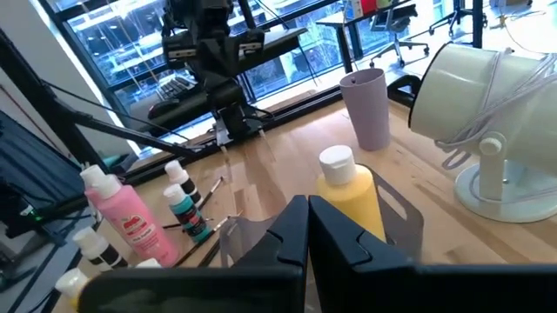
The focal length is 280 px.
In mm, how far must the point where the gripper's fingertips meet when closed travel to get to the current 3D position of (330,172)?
118

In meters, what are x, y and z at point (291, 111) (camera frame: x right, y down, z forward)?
(0.017, -0.123, 0.762)

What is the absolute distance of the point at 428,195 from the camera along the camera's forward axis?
38.4 cm

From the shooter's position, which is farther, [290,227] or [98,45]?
[98,45]

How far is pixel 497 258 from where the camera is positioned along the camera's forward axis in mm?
282

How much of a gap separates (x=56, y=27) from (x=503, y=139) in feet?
13.66

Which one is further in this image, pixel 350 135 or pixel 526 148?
pixel 350 135

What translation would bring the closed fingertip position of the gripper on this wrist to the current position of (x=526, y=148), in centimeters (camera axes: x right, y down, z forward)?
(21.3, -2.7, 14.8)

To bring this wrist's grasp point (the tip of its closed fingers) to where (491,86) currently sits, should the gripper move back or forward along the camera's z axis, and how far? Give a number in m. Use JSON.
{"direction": "forward", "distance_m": 0.148}

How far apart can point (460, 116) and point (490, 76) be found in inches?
1.68

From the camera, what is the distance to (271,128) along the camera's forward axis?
75.6 cm

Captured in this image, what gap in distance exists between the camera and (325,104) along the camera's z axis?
76.7 centimetres

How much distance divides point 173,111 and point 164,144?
1.156ft

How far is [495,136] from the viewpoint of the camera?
25.7 centimetres

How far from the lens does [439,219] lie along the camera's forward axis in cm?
34.5

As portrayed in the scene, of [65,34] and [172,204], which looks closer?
[172,204]

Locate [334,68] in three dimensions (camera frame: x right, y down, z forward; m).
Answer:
(0.640, -1.146, 3.618)

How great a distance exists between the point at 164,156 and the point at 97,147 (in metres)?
3.43

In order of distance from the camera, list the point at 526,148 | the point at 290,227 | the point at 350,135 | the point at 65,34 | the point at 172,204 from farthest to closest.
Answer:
the point at 65,34 > the point at 350,135 > the point at 172,204 > the point at 526,148 > the point at 290,227

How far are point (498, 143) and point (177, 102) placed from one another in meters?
1.01

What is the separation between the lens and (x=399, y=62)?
345.3cm

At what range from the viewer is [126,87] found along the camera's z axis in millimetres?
3484

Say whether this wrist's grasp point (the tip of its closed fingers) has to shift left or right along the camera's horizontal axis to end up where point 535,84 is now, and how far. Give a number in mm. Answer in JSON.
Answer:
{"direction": "right", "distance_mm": 201}

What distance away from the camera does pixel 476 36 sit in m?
2.96

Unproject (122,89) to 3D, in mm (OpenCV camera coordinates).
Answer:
(-2024, -852, 3486)

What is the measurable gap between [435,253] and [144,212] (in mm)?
379

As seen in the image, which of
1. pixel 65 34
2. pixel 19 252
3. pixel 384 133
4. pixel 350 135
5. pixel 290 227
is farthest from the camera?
pixel 65 34
